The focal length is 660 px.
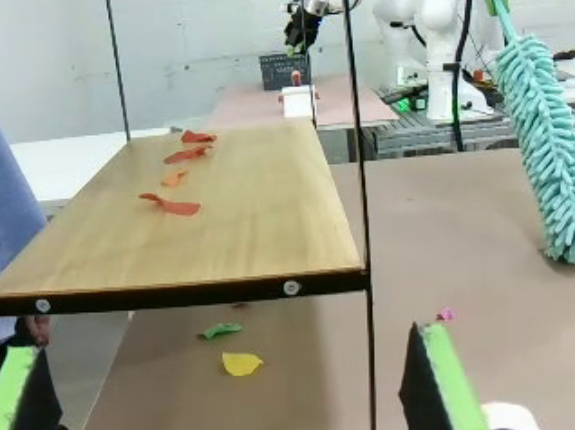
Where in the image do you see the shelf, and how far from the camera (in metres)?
[230,226], 0.392 metres

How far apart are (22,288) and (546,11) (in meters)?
3.866

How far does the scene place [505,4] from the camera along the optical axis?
31.23 inches

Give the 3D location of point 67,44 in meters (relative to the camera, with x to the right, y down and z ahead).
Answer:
(-1.159, -0.909, 3.270)

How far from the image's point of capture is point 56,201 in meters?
1.101

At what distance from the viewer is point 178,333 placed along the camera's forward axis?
0.603 meters

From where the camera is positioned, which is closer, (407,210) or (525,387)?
(525,387)

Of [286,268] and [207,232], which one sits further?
[207,232]

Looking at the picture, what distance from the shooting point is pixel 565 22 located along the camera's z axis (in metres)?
3.599

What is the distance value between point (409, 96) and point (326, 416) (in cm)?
221.0

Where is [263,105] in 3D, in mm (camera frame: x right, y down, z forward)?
(-80, -374, 2230)

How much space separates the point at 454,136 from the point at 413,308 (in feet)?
4.747

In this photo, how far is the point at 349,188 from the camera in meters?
0.985

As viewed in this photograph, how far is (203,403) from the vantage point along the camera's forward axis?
0.493m

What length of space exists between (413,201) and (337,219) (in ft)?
1.770

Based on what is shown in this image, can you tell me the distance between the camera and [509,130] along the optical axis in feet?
6.586

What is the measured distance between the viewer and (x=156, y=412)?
1.585ft

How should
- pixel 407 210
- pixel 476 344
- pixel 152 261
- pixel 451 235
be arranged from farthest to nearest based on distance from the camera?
pixel 407 210 > pixel 451 235 > pixel 476 344 > pixel 152 261
